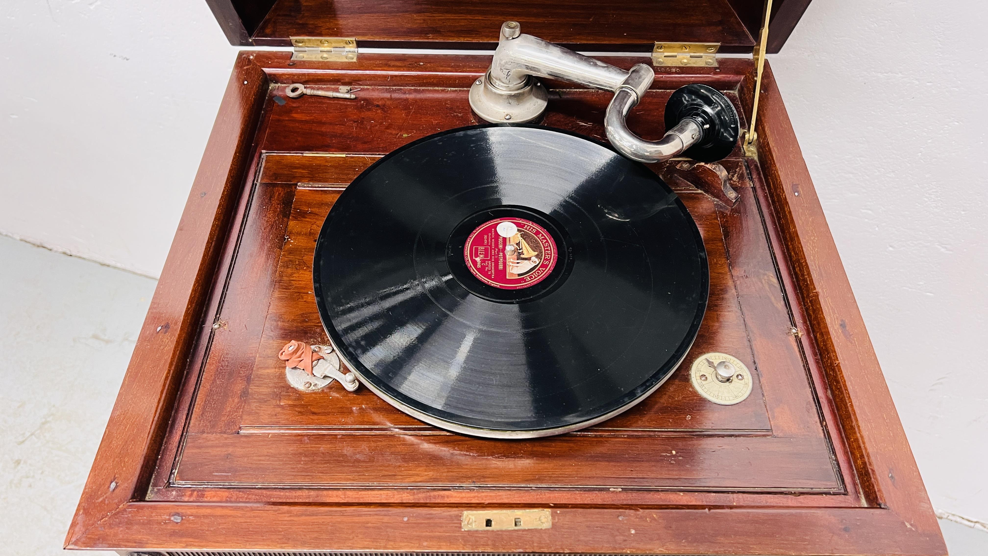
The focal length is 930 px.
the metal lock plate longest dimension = 6 cm.
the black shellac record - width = 30 cm.
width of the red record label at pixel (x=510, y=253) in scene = 7 cm.
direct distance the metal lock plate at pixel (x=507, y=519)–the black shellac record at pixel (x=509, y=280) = 19 cm.
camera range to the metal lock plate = 63 cm.
